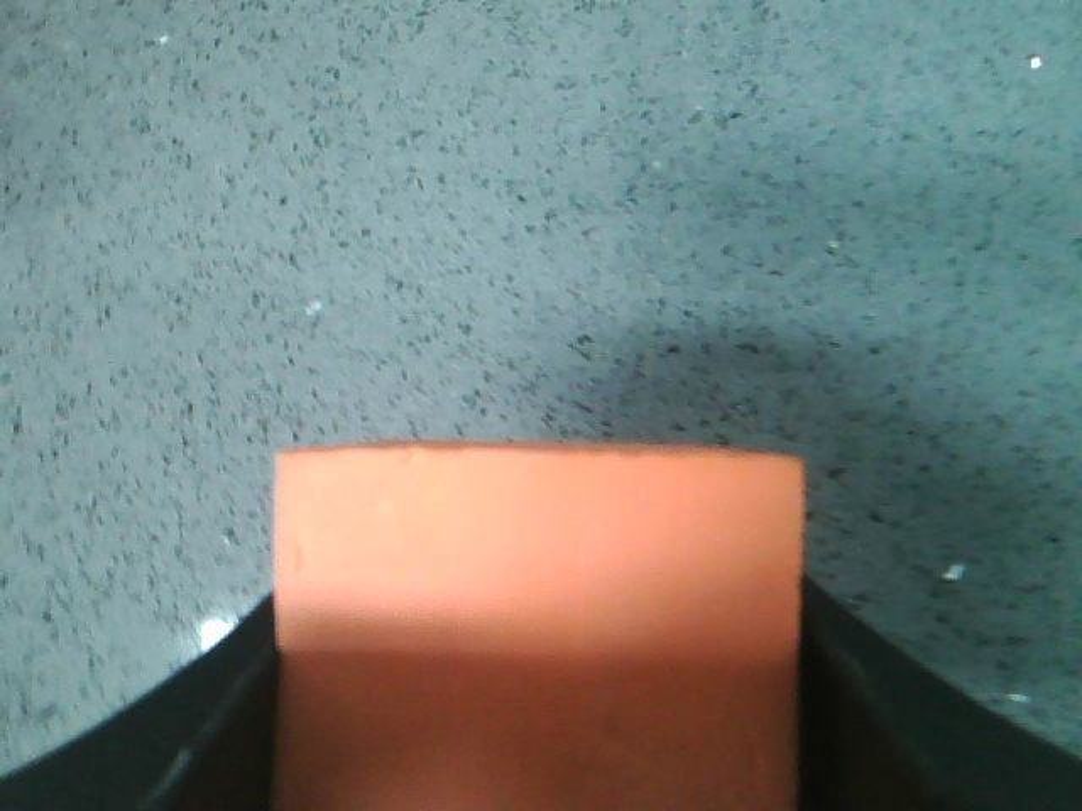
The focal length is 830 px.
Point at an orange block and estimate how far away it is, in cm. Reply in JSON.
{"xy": [524, 625], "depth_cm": 8.9}
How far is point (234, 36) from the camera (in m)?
0.248
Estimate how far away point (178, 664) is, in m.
0.226
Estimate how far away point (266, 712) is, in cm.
8.7
